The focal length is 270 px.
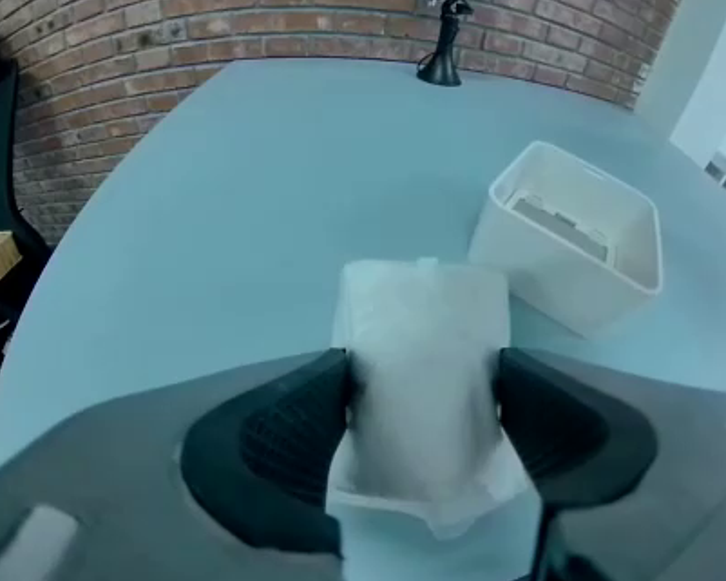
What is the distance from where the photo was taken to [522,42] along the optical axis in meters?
0.418

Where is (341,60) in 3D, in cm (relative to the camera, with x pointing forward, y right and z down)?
(48.8, -7.8, -50.6)

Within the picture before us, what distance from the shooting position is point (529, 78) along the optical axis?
0.496 m

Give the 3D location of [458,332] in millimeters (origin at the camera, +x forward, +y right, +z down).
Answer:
(97, 34, 16)

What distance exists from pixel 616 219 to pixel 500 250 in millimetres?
139

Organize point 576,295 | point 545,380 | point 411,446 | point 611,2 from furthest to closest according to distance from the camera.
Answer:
point 611,2, point 576,295, point 411,446, point 545,380

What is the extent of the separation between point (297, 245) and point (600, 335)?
9.49 inches

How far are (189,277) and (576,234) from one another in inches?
12.89

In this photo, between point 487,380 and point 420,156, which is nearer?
point 487,380

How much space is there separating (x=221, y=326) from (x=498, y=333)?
6.48 inches

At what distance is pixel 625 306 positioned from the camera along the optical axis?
11.8 cm

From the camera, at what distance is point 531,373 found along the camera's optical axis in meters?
0.072

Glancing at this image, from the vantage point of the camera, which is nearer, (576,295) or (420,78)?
(576,295)

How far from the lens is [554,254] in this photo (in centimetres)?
13.3

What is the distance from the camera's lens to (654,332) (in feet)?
0.504

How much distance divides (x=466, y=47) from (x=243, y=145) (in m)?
0.581

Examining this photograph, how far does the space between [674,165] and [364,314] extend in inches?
28.86

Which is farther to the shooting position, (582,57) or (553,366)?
(582,57)

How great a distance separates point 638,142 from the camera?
1.148ft

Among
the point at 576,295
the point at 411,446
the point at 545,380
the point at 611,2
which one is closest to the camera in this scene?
the point at 545,380

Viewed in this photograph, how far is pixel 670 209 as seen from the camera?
0.755ft

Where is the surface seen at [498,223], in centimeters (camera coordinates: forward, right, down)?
(14.9, 8.2, -3.9)

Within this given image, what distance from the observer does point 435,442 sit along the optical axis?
0.301 feet
